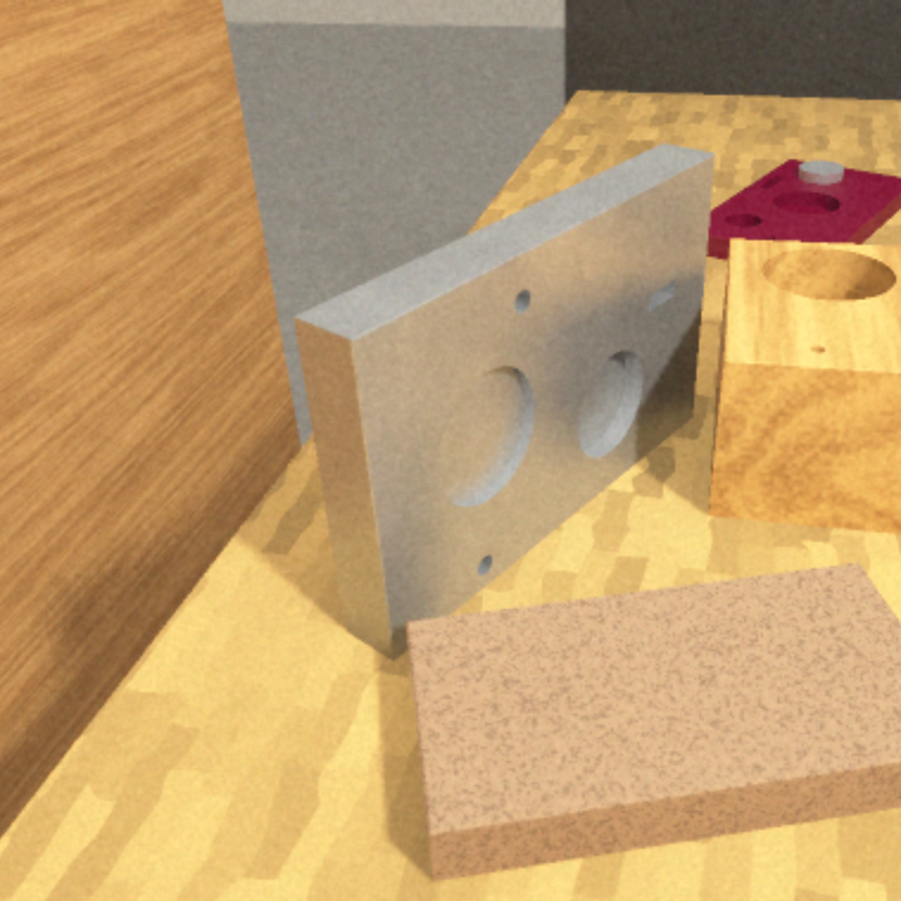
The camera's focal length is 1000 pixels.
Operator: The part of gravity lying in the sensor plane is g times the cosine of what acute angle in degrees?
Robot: about 33°
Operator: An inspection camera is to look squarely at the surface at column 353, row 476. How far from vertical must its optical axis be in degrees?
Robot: about 90°
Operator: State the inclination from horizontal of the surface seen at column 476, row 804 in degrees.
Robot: about 0°
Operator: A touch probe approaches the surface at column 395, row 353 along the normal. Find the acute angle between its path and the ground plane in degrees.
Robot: about 0°
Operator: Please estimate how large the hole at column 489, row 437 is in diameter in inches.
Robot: about 2 inches
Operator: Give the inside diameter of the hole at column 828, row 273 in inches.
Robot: about 2 inches
